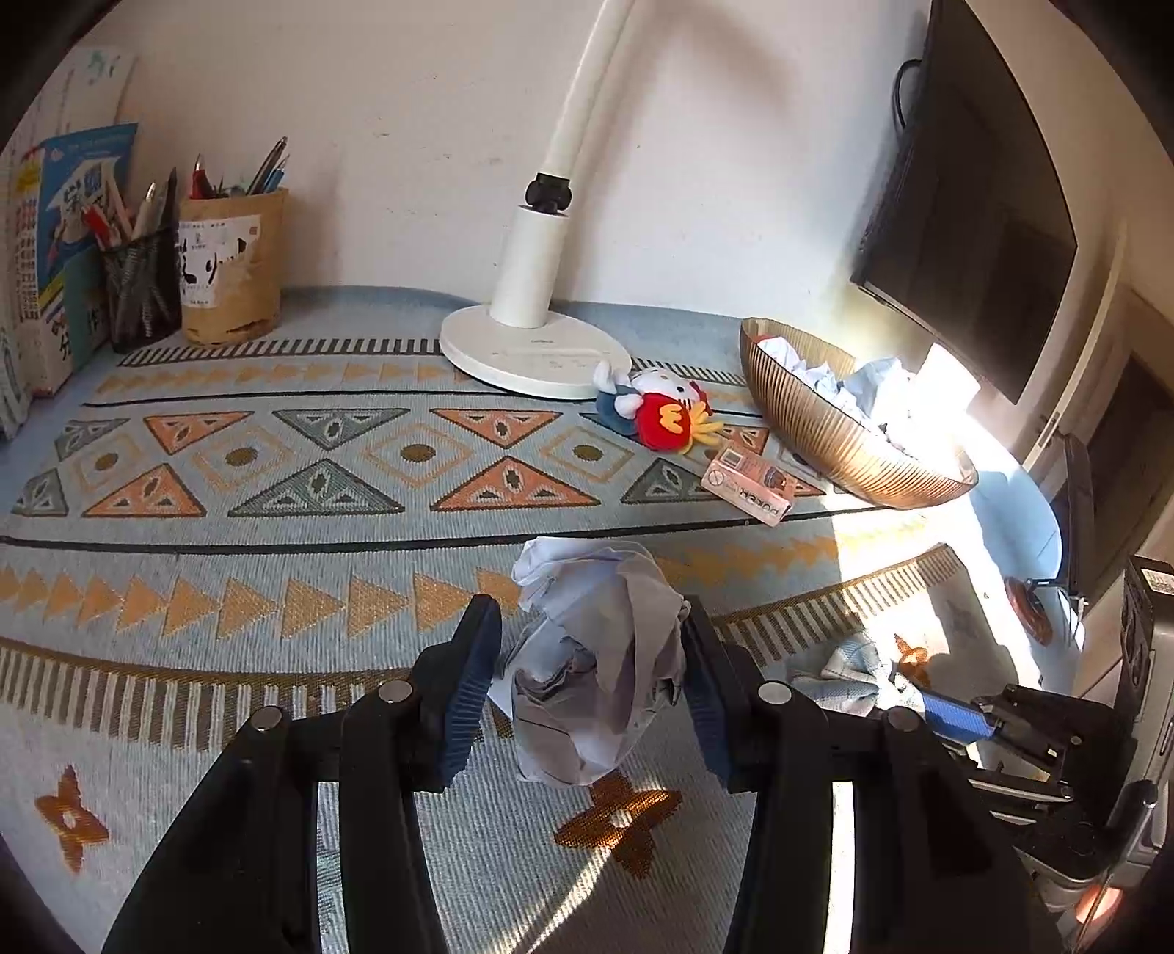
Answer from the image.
farther from lens, the gold ribbed bowl or the paper located at (588, 674): The gold ribbed bowl
